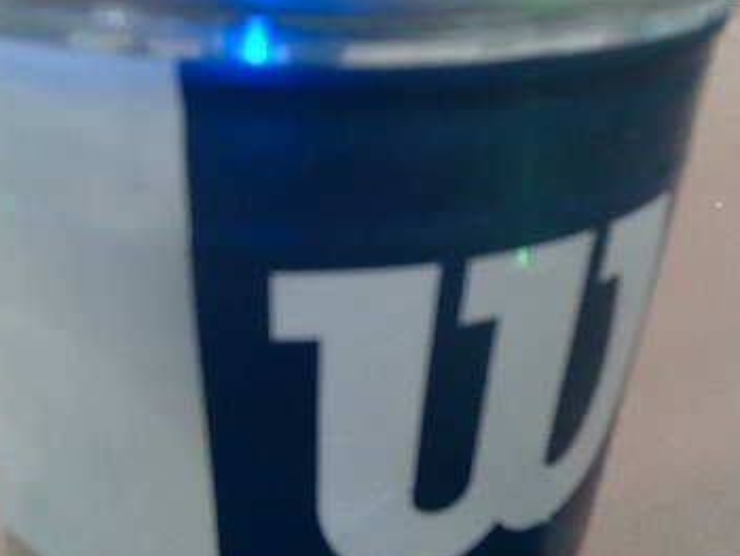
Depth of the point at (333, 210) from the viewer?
62 millimeters.
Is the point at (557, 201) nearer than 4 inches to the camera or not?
Yep.
